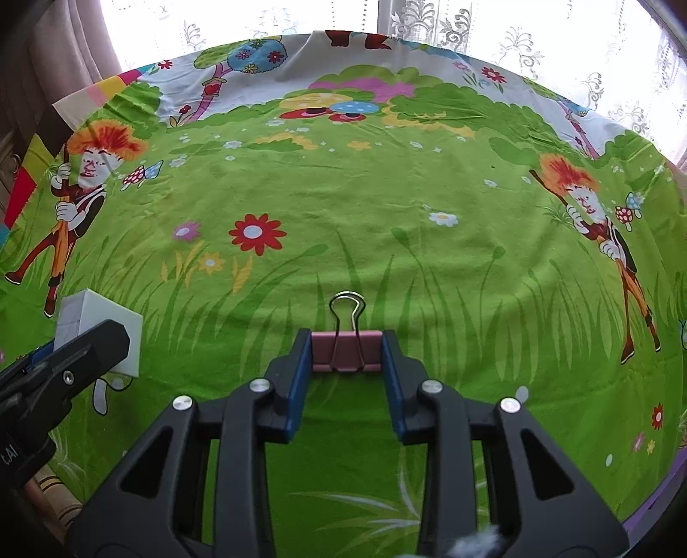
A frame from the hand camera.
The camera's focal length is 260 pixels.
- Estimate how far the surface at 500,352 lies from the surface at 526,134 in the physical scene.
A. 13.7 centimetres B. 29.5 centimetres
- B
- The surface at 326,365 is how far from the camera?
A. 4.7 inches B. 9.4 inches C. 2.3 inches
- A
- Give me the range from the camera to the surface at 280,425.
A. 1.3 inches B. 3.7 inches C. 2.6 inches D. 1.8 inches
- C
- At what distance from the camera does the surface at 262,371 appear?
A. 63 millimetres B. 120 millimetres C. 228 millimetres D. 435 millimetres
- B
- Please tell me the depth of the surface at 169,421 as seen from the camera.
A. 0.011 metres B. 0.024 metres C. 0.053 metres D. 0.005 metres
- C
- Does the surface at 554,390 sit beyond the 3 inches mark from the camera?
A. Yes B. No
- A
